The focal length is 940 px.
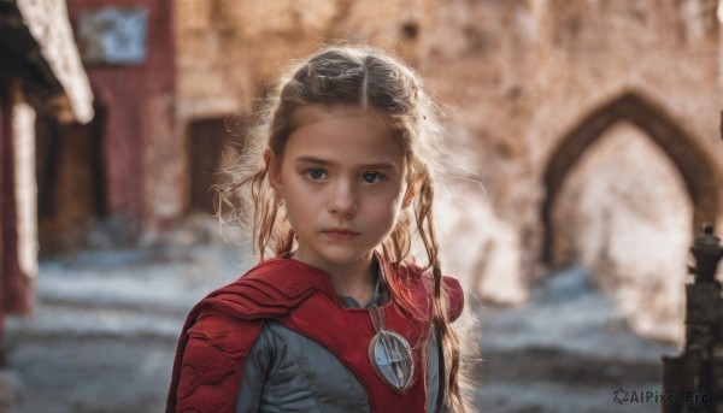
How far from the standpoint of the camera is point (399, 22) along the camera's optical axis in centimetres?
1115

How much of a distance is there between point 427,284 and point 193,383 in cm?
51

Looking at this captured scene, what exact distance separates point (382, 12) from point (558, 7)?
263 cm

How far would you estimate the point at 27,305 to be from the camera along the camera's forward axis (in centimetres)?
871

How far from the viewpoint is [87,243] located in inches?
493

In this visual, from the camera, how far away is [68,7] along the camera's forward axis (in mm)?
12680

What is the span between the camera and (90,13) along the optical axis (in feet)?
41.5

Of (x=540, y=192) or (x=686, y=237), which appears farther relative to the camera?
(x=686, y=237)

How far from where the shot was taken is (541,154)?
41.4 ft

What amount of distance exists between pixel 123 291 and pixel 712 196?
7.83 metres

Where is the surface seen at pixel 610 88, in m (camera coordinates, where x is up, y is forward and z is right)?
(1.60, 12.68, 3.37)

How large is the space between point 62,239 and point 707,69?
903 cm

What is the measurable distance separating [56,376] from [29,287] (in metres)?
2.71

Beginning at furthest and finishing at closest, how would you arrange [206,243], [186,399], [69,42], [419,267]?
[206,243], [69,42], [419,267], [186,399]

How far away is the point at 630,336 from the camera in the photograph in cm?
845

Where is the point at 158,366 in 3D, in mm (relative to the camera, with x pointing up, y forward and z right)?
(-1147, 6691, -1453)

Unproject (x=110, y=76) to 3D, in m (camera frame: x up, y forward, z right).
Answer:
(1.79, 12.87, -3.46)

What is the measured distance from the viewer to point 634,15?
12492 millimetres

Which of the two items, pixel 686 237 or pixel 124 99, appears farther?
pixel 686 237

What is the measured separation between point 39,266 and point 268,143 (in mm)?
11308

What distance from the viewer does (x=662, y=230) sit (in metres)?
17.3

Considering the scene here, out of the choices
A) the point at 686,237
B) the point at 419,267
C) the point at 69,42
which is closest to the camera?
the point at 419,267
